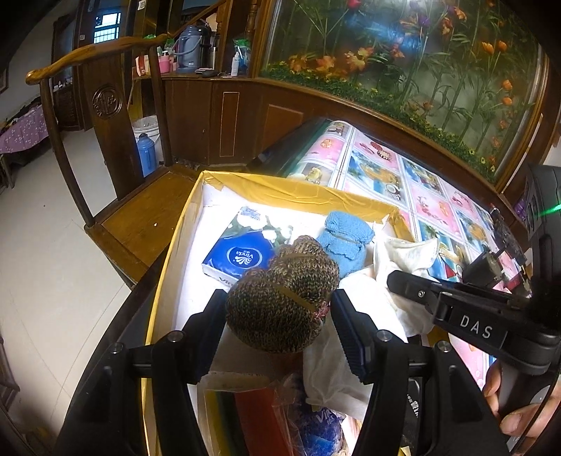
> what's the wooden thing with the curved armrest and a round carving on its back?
a wooden chair
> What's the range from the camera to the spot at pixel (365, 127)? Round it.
106 cm.
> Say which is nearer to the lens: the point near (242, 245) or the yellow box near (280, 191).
The point near (242, 245).
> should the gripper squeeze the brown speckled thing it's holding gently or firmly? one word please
gently
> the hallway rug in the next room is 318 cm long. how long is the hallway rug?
318 cm
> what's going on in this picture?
a black gripper is holding a brown speckled object over an open box of assorted items on a table, with a wooden chair nearby.
